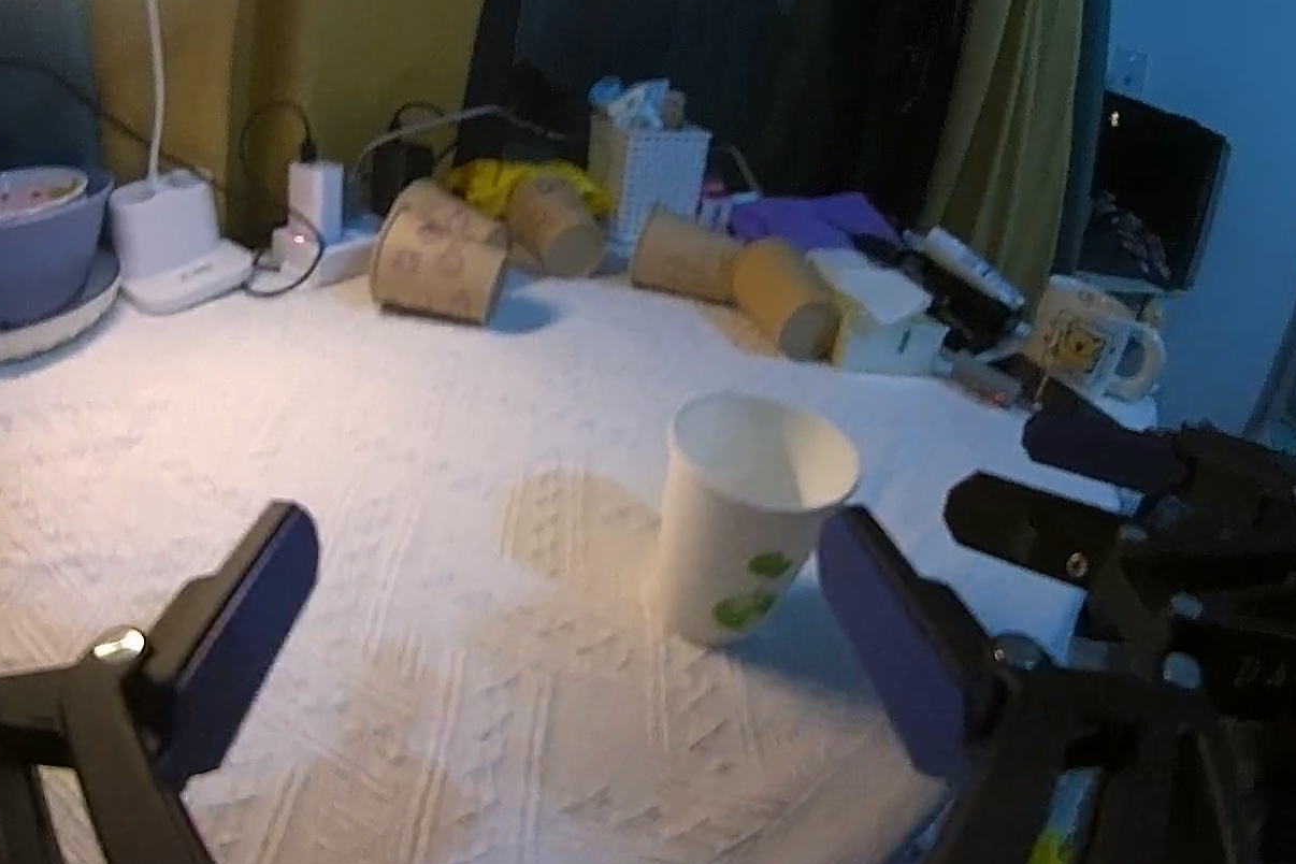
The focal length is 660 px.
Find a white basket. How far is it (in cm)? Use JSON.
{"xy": [648, 170], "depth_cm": 62.7}
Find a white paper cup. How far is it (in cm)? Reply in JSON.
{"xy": [761, 471], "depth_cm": 25.9}
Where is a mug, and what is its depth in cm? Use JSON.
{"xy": [1083, 334], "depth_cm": 43.5}
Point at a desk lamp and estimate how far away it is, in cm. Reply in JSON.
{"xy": [176, 262], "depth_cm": 44.1}
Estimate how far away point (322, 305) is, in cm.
45.5
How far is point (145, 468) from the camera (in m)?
0.270
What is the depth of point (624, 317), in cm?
50.2
